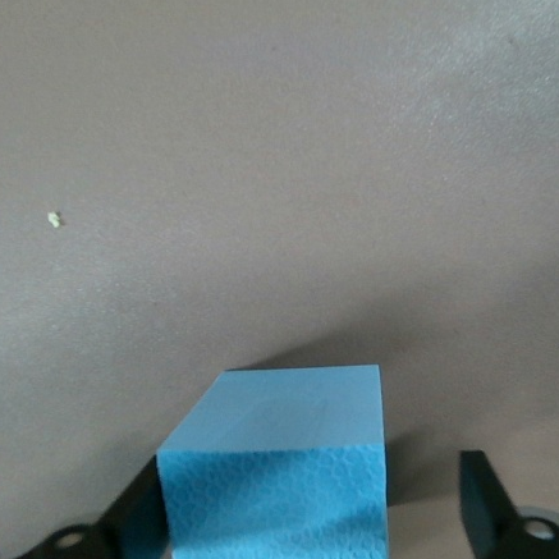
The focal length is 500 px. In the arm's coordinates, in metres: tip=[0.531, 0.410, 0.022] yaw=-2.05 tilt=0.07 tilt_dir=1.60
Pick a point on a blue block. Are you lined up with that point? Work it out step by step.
Blue block: at (276, 485)
Where the gripper would land: (321, 463)
Gap right in the image ≈ -0.006 m
Gap up in the image ≈ 0.016 m, after correcting for the viewing angle (in raw pixels, the point is below the landing spot)
Image right, in the arm's axes = (cos(yaw), sin(yaw)) = (cos(-2.05), sin(-2.05)) = (-0.461, -0.887)
Image up, in the arm's axes = (-sin(yaw), cos(yaw)) = (0.887, -0.461)
Move = gap right · image right + gap up · image up = -0.006 · (-0.461, -0.887) + 0.016 · (0.887, -0.461) = (0.017, -0.002) m
Goal = tip + move = (0.531, 0.410) + (0.017, -0.002) = (0.548, 0.408) m
Distance to move = √(0.017² + (-0.002)²) = 0.017 m
Lined up (within 0.02 m)? 0.017 < 0.02, so yes
